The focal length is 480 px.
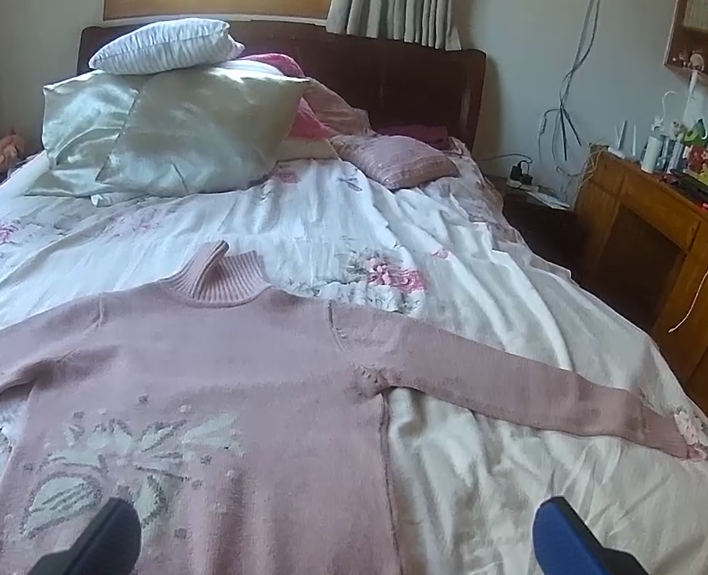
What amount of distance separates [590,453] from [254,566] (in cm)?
43.5

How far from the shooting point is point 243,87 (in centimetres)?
120.6

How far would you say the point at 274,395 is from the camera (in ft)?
1.806

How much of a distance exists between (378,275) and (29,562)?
683mm

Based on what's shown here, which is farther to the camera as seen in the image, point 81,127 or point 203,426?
point 81,127

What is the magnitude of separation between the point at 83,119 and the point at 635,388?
56.98 inches

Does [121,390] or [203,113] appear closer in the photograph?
[121,390]

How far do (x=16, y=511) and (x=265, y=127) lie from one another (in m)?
1.079

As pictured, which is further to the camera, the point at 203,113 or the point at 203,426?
the point at 203,113

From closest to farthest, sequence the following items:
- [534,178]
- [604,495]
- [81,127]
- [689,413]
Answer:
[604,495] < [689,413] < [81,127] < [534,178]

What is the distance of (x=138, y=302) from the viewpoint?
2.180 feet

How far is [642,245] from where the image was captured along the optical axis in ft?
6.914

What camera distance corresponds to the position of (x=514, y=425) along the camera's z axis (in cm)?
57.2

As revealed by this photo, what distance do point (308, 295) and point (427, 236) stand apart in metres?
0.410

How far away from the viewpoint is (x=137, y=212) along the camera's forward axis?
3.257 feet

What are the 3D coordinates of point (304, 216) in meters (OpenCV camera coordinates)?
(-0.111, -0.164, 1.089)

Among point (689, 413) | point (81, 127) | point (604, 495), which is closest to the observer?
point (604, 495)

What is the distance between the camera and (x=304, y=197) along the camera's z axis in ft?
3.860

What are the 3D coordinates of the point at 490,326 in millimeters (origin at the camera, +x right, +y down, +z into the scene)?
(222, 59, 755)

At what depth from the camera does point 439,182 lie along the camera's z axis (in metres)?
1.496

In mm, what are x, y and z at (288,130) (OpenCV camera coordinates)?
(-174, -438, 1260)

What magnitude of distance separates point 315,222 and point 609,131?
2.048 metres

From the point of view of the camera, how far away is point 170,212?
1002 millimetres
